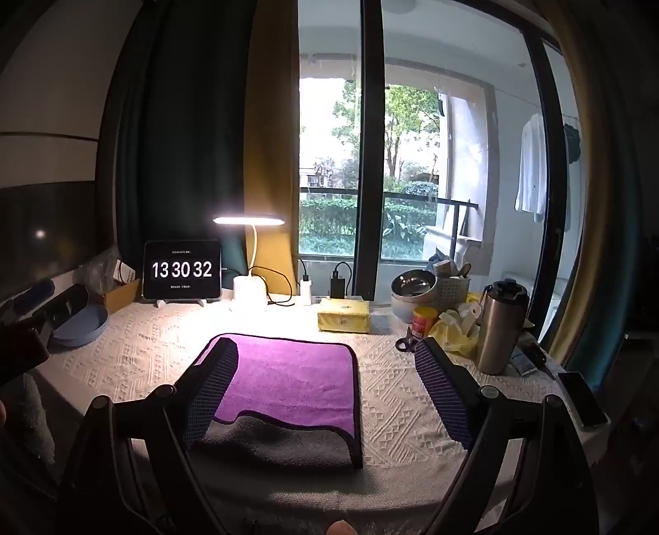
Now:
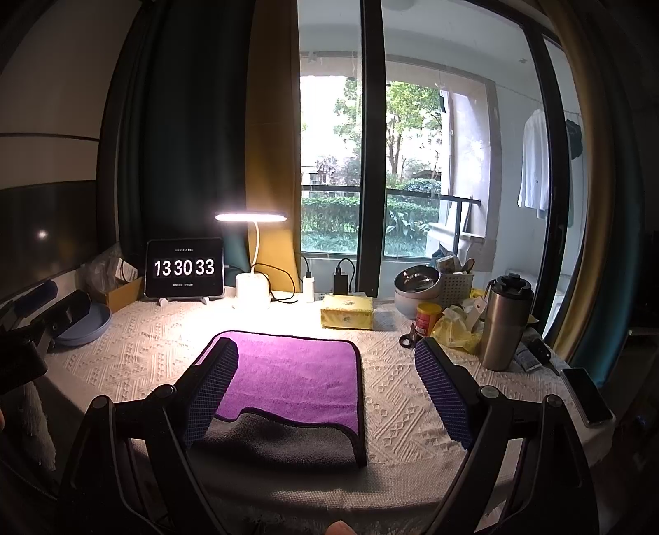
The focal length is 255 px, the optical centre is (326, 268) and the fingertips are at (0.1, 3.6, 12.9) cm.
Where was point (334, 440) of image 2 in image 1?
[330, 442]
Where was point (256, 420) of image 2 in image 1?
[253, 423]
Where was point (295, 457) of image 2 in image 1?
[292, 459]
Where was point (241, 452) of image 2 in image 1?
[239, 454]
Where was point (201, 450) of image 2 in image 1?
[200, 451]
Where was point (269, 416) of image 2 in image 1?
[266, 419]
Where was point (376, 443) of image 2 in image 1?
[372, 446]
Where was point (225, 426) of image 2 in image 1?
[223, 429]
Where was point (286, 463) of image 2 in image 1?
[282, 465]
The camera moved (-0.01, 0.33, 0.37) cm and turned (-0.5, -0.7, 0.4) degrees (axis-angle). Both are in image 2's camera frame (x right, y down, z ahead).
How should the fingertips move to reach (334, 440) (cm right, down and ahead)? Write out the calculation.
Same point in image 1: (330, 442)
Lens distortion: too large to triangulate
Depth ≈ 25.8 cm
Right of the camera ≈ 1.0 cm
Down from the camera ≈ 20.8 cm
Offset = (right, down, depth) − fingertips = (1.0, 20.8, 25.8) − (0.1, 3.6, 12.9) = (0.9, 17.2, 12.9) cm
Between the fingers? no
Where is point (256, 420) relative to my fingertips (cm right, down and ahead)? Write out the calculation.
Same point in image 1: (253, 423)
Lens distortion: too large to triangulate
Depth ≈ 25.1 cm
Right of the camera ≈ -8.1 cm
Down from the camera ≈ 17.8 cm
Offset = (right, down, depth) − fingertips = (-8.1, 17.8, 25.1) − (0.1, 3.6, 12.9) = (-8.2, 14.2, 12.2) cm
Between the fingers? no
